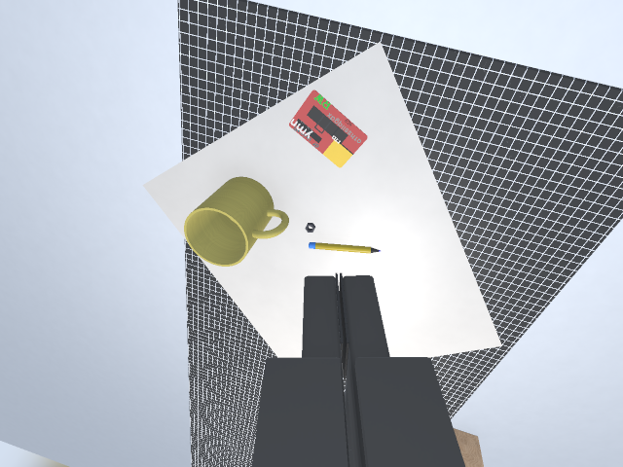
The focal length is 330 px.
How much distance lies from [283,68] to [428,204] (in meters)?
0.244

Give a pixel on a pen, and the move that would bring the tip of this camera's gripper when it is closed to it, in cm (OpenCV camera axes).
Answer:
[342, 247], offset (3.3, -0.5, 33.1)

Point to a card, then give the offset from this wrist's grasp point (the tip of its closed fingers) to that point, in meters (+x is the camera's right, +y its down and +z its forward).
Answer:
(327, 129), offset (0.008, -0.153, 0.256)

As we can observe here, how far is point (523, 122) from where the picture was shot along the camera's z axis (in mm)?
353

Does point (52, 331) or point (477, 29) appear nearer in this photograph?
point (477, 29)

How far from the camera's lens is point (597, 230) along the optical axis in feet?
1.294

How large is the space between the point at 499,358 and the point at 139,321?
1.983m

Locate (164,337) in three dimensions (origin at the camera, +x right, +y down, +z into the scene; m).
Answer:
(-0.896, 0.630, 1.990)

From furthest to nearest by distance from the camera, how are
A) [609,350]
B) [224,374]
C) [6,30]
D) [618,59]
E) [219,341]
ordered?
[609,350]
[6,30]
[618,59]
[224,374]
[219,341]

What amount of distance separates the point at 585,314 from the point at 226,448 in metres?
1.384

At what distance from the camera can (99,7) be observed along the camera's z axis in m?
1.087

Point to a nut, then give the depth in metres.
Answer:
(310, 230), 0.480 metres

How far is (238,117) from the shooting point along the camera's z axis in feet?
1.380

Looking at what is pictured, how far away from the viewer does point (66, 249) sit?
176.8 cm

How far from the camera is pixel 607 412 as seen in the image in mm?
1508

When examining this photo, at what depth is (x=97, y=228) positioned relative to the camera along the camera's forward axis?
1.629 metres

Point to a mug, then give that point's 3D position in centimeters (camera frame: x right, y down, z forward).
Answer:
[222, 232], at (-12.9, -0.2, 47.5)

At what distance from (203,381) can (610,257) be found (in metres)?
1.370

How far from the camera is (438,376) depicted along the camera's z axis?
58.5cm

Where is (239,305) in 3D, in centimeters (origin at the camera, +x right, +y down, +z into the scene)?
(-13.2, 13.4, 60.5)
